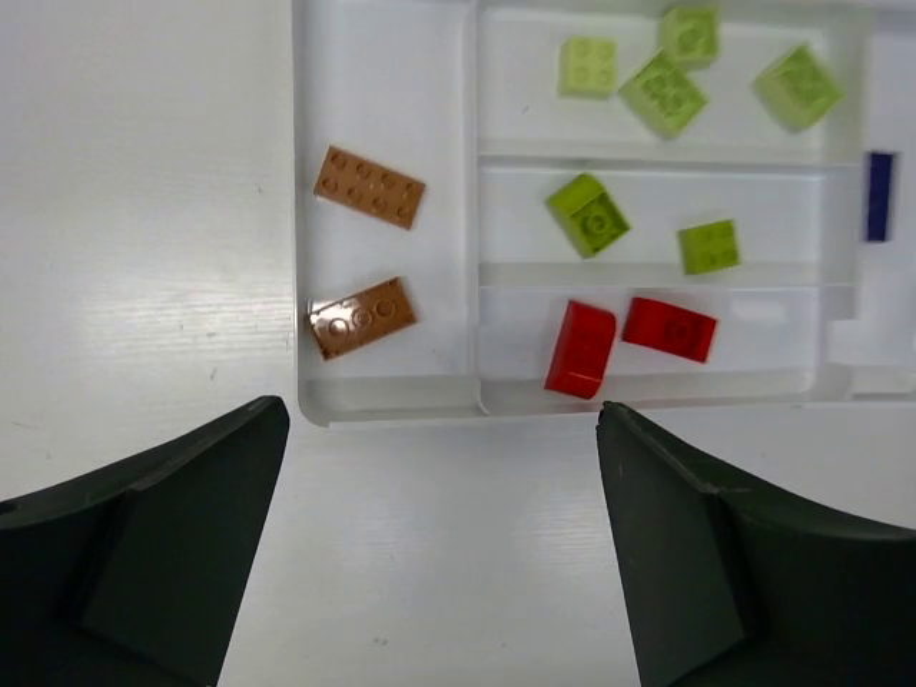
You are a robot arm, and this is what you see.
Which way should I push the orange-brown lego at (354, 182) to get it closer to the lime green lego at (593, 222): left or right, from the camera's view?
Answer: right
In this photo, which way should my eyes move to go from the lime green lego at (593, 222) to the orange-brown lego at (354, 182), right or left?
Answer: left
Should the operator aim the camera further right or left to frame the pale green brick at (660, 93) in the middle?
Answer: right
